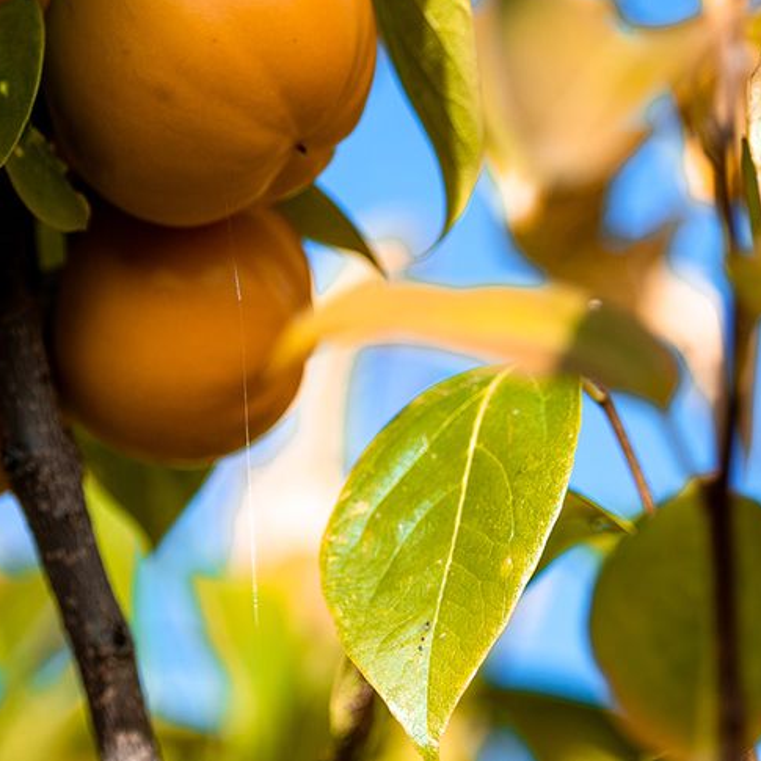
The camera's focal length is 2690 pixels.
Between the ripe persimmon at [207, 50] and the cluster of persimmon at [129, 77], the distance is 18mm.
